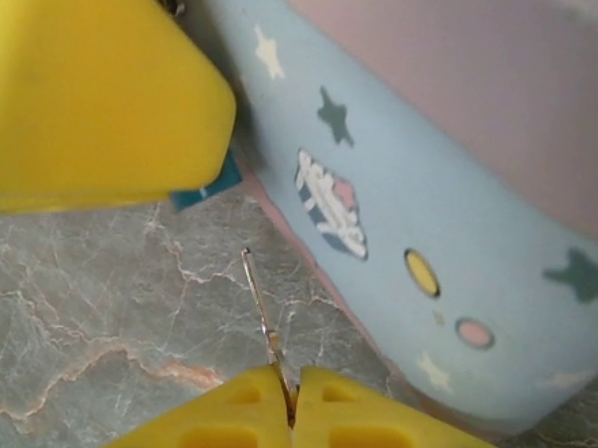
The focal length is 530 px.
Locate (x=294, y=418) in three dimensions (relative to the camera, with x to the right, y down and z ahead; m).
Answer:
(-0.001, 0.027, 0.076)

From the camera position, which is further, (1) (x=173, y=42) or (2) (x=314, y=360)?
(2) (x=314, y=360)

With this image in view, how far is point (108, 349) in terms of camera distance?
177 millimetres

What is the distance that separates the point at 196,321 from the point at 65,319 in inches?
2.13

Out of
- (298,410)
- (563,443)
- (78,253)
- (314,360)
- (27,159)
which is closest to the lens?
(27,159)

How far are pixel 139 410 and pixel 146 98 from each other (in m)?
0.127

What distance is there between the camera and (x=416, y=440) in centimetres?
7.0

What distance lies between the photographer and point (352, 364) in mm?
145

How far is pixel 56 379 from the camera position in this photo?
0.594 ft

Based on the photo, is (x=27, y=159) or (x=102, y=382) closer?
(x=27, y=159)

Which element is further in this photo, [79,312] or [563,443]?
[79,312]

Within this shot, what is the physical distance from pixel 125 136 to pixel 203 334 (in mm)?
110

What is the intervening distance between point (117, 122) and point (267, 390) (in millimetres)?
46

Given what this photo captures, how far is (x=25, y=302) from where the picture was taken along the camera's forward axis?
0.198 m

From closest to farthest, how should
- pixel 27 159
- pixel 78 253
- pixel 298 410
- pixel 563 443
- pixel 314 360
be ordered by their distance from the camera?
pixel 27 159 → pixel 298 410 → pixel 563 443 → pixel 314 360 → pixel 78 253

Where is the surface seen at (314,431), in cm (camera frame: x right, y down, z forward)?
(0.2, 2.7, 7.2)

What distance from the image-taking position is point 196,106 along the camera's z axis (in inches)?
2.84

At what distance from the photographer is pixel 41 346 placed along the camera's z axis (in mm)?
188

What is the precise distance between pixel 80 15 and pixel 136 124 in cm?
1.4

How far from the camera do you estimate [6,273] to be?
0.207 m

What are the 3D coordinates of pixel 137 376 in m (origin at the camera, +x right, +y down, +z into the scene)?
(-0.051, 0.048, 0.169)

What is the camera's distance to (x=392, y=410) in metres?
0.077
